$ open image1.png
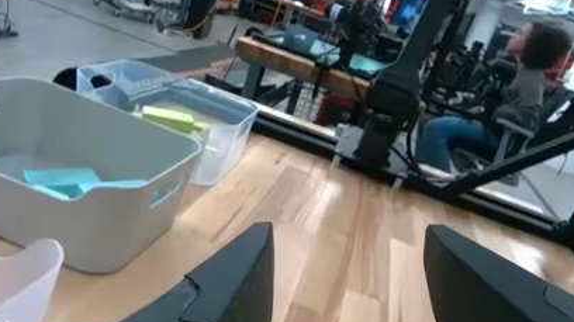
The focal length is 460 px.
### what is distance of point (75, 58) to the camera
The camera depth at point (75, 58) is 3962 millimeters.

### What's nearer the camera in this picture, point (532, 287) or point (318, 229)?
Looking at point (532, 287) and point (318, 229), the camera sits closer to point (532, 287).

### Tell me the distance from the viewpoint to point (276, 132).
The z-distance from the camera to point (276, 132) is 778 millimeters.

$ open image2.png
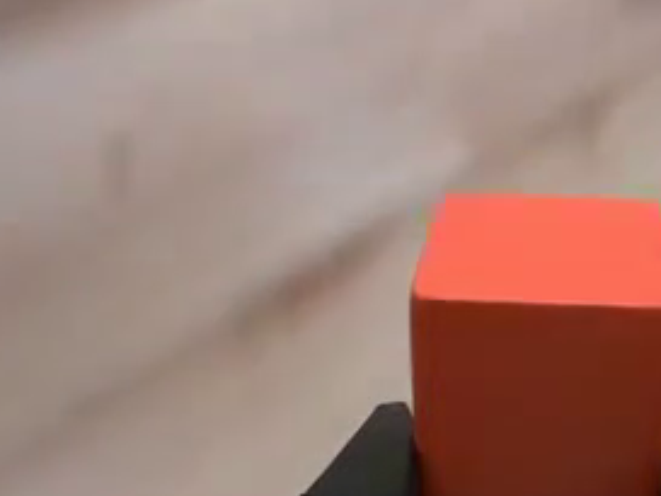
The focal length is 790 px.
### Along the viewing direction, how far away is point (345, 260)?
The camera sees point (345, 260) at a depth of 259 millimeters.

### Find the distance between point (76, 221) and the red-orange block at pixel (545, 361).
The 3D distance between point (76, 221) and the red-orange block at pixel (545, 361) comes to 181 millimeters.

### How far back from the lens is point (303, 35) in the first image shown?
In camera coordinates, point (303, 35) in the first image shown has a depth of 2274 millimeters.

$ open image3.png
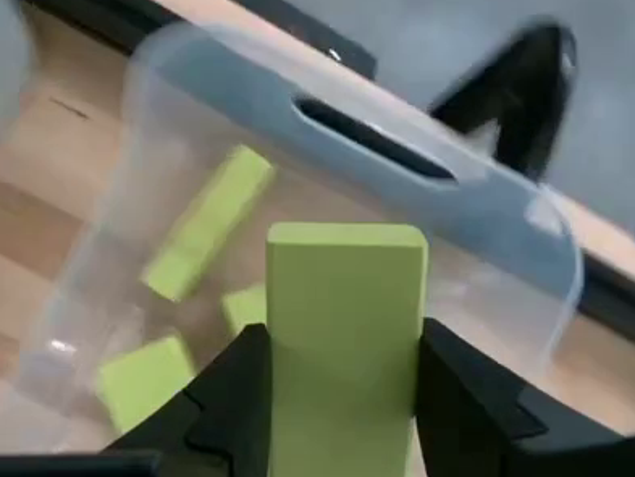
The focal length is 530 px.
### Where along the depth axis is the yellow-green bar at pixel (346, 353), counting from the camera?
The yellow-green bar at pixel (346, 353) has a depth from the camera of 98 millimeters.

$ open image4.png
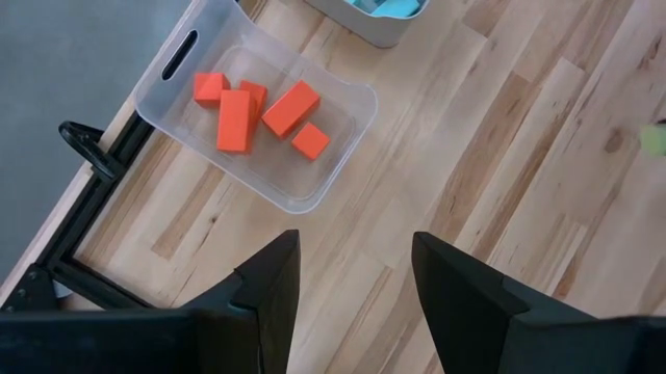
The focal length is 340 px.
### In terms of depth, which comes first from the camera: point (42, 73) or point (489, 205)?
In the comparison between point (42, 73) and point (489, 205), the closer to the camera is point (489, 205).

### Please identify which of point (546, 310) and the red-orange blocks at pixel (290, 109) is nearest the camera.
Of point (546, 310) and the red-orange blocks at pixel (290, 109), the one in front from the camera's view is point (546, 310).

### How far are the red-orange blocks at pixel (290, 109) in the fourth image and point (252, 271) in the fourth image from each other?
Straight-line distance, the red-orange blocks at pixel (290, 109) in the fourth image to point (252, 271) in the fourth image: 298 millimeters.

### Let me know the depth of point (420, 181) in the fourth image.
The distance from the camera to point (420, 181) in the fourth image is 391 millimeters.

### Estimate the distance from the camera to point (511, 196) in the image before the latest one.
From where the picture was taken, point (511, 196) in the image before the latest one is about 177 millimeters away.

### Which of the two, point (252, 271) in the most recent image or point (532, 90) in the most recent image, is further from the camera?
As for point (252, 271) in the most recent image and point (532, 90) in the most recent image, the farther away is point (532, 90) in the most recent image.

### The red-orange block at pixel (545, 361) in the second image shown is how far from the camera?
The distance between the camera and the red-orange block at pixel (545, 361) in the second image shown comes out to 80 millimeters.

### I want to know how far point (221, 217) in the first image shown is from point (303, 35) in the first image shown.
As the crow flies, point (221, 217) in the first image shown to point (303, 35) in the first image shown is 1919 millimeters.

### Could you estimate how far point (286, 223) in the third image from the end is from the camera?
Seen from the camera, point (286, 223) in the third image from the end lies at a depth of 254 millimeters.

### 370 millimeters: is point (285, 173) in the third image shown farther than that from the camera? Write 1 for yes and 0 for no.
0

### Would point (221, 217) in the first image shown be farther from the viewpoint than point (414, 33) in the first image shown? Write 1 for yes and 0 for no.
0

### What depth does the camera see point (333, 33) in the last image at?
The distance from the camera to point (333, 33) in the last image is 391 millimeters.

